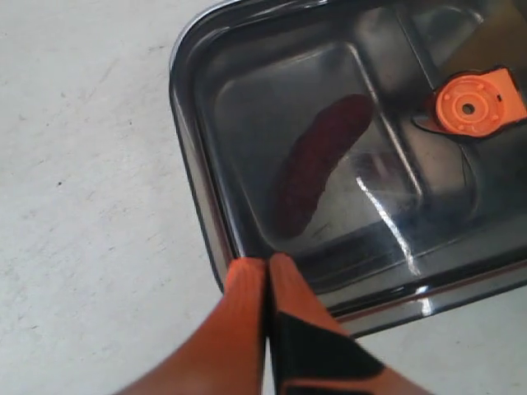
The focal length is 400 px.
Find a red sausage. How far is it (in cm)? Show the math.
Location: (339, 125)
Opposite edges: (274, 227), (356, 94)
Size in the image = sqrt((356 - 274)^2 + (227 - 94)^2) = 156 px
True size ≈ 9.3 cm
Depth = focal length * true size / size in the image = 400 * 9.3 / 156 = 23.8 cm
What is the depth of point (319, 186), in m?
0.234
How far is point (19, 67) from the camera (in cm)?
25.2
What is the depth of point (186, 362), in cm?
6.7
